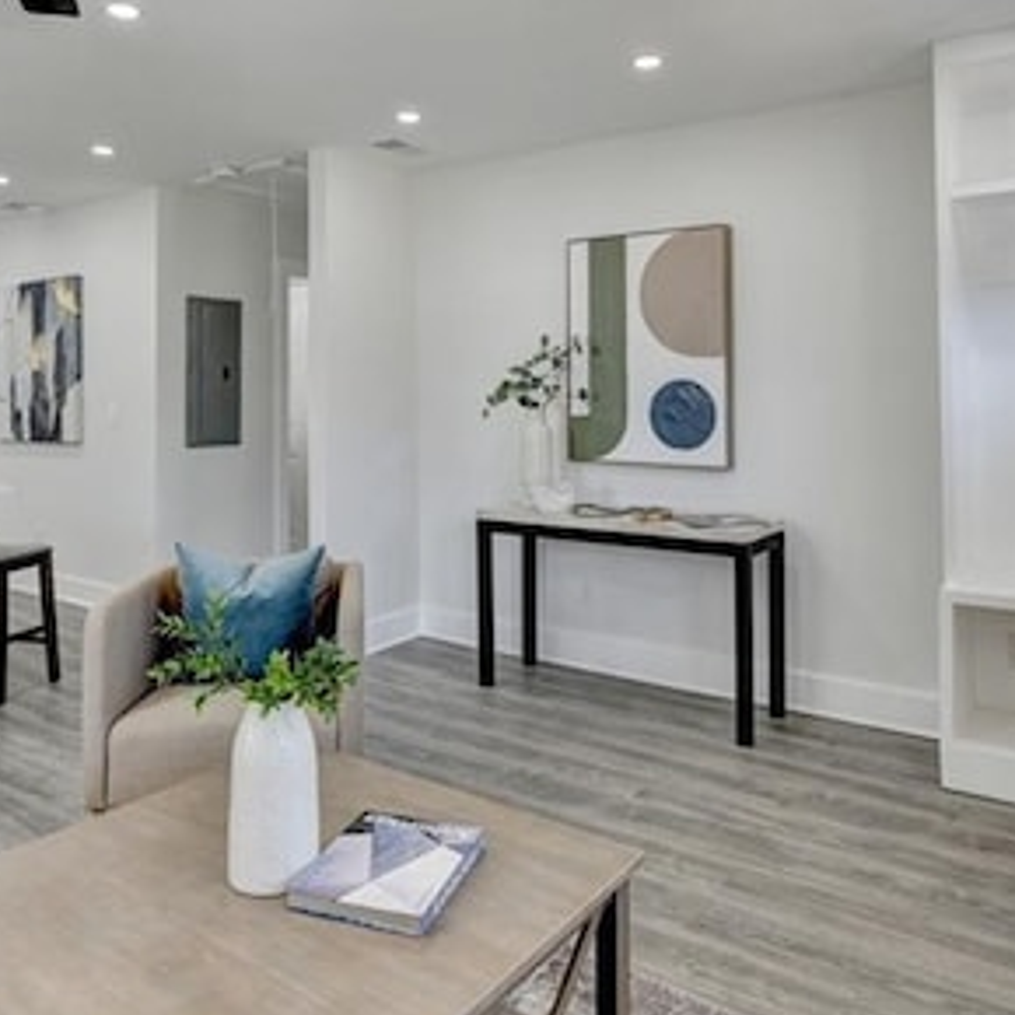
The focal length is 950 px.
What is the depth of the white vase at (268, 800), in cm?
161.4
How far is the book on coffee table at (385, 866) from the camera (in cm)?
160.9
